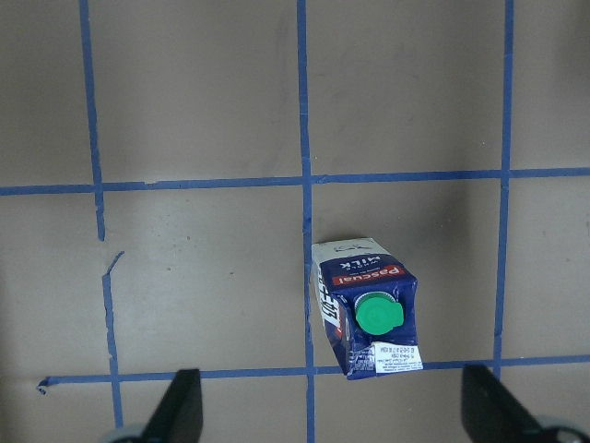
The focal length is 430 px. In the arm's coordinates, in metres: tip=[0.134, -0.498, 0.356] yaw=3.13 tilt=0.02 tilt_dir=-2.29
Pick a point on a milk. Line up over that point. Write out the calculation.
Milk: pixel (369, 309)
Spot straight below the gripper: (304, 246)
Error right in the picture: about 0.044 m
Error up in the picture: about -0.022 m
Picture right, in the arm's axes = (cos(yaw), sin(yaw)) = (cos(3.13), sin(3.13)) = (-1.000, 0.012)
Picture up, in the arm's axes = (-sin(yaw), cos(yaw)) = (-0.012, -1.000)
Move = error right * picture right + error up * picture up = 0.044 * (-1.000, 0.012) + (-0.022) * (-0.012, -1.000) = (-0.044, 0.023) m
Goal = tip + move = (0.134, -0.498) + (-0.044, 0.023) = (0.090, -0.475) m
Length of the move = sqrt((-0.044)^2 + 0.023^2) = 0.050 m
Already lined up (within 0.02 m)? 0.050 >= 0.02, so no
